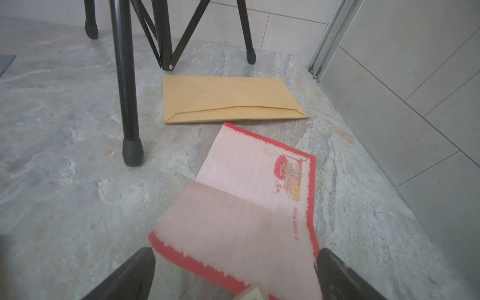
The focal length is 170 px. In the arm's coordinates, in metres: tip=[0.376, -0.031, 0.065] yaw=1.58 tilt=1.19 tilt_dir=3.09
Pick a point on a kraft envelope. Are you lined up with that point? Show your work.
Kraft envelope: pixel (228, 96)
Spot straight below the gripper: (224, 272)
Gap right in the image: about -0.004 m
Gap up in the image: about 0.222 m
Image right, in the arm's axes = (cos(yaw), sin(yaw)) = (cos(1.58), sin(1.58)) = (-0.009, 1.000)
Image up, in the arm's axes = (-sin(yaw), cos(yaw)) = (-1.000, -0.009)
Move = gap right * image right + gap up * image up = -0.004 * (-0.009, 1.000) + 0.222 * (-1.000, -0.009) = (-0.222, -0.006) m
Target = tip + move = (0.376, -0.031) + (-0.222, -0.006) = (0.154, -0.037) m
Distance to move = sqrt((-0.222)^2 + (-0.006)^2) = 0.222 m
Lined up (within 0.02 m)? 0.222 >= 0.02, so no
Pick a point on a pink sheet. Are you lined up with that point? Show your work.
Pink sheet: pixel (246, 208)
Spot straight below the gripper: (224, 272)
Gap right in the image: about 0.019 m
Gap up in the image: about 0.051 m
Image right, in the arm's axes = (cos(yaw), sin(yaw)) = (cos(1.58), sin(1.58)) = (-0.009, 1.000)
Image up, in the arm's axes = (-sin(yaw), cos(yaw)) = (-1.000, -0.009)
Move = gap right * image right + gap up * image up = 0.019 * (-0.009, 1.000) + 0.051 * (-1.000, -0.009) = (-0.051, 0.019) m
Target = tip + move = (0.376, -0.031) + (-0.051, 0.019) = (0.325, -0.012) m
Distance to move = sqrt((-0.051)^2 + 0.019^2) = 0.054 m
Lined up (within 0.02 m)? 0.054 >= 0.02, so no
